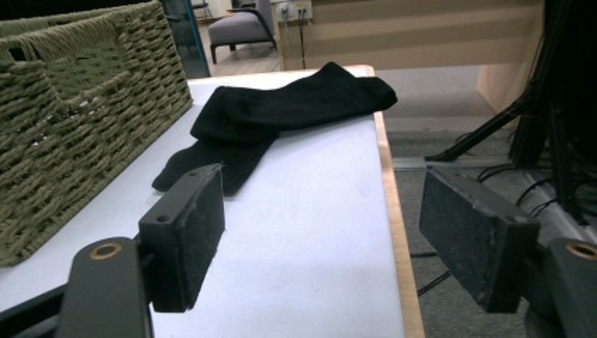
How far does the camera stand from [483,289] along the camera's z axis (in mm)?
72

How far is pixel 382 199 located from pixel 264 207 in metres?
0.08

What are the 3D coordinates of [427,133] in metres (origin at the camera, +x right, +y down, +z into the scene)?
(0.666, -0.183, 1.571)

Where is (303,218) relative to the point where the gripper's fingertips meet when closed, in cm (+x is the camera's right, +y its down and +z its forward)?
(-0.5, 2.5, 8.1)

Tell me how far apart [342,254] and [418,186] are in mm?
1169

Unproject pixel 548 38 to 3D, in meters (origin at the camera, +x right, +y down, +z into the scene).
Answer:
(0.845, -0.438, 1.024)

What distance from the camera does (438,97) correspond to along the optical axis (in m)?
1.90

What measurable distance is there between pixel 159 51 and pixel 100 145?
5.17 inches

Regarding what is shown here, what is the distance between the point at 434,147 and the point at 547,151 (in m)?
0.42

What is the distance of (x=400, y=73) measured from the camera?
91.53 inches

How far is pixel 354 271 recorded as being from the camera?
157 mm

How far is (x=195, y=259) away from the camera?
0.250 ft

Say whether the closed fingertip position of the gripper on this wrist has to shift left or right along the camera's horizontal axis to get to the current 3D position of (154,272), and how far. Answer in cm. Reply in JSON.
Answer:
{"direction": "left", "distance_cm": 4.2}

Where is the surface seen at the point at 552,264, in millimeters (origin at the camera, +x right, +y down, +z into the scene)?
(51, 19, 60)

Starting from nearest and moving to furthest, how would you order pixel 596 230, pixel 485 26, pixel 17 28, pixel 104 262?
1. pixel 104 262
2. pixel 17 28
3. pixel 596 230
4. pixel 485 26

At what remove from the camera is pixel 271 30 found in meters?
3.14

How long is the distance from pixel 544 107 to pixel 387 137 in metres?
0.65

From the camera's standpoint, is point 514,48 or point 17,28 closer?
point 17,28

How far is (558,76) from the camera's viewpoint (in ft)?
3.43

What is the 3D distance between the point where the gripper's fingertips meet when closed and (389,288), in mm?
70

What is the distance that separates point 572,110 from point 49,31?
4.766 ft

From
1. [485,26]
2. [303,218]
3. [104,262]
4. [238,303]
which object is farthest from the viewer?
[485,26]

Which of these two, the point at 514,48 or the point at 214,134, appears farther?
the point at 514,48

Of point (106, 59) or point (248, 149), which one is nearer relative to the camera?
point (248, 149)

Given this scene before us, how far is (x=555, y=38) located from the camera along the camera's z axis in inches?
39.11

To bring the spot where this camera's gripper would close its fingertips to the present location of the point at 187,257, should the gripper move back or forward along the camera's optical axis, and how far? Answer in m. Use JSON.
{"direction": "back", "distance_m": 0.040}

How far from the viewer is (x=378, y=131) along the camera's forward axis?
0.977ft
